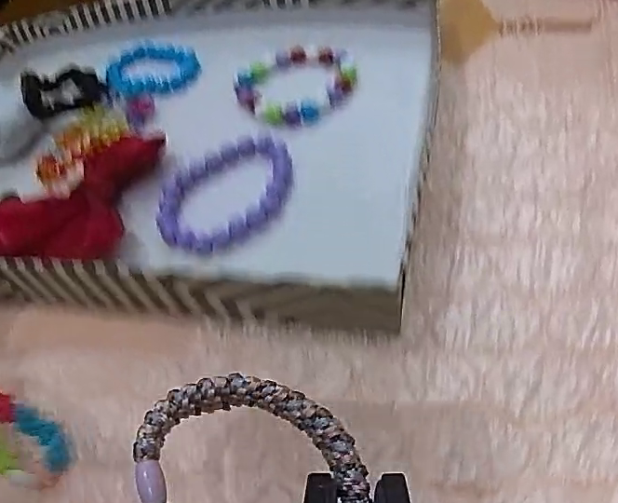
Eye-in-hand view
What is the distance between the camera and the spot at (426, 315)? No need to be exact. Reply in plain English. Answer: 225 millimetres from the camera.
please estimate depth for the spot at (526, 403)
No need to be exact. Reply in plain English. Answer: Close to 196 millimetres.
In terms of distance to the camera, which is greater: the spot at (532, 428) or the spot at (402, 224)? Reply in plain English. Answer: Probably the spot at (402, 224).
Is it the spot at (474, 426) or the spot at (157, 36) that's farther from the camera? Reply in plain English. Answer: Looks like the spot at (157, 36).
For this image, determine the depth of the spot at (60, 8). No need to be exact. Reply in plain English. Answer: It's about 502 millimetres away.
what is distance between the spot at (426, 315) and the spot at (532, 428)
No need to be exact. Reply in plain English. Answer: Estimated: 62 millimetres.
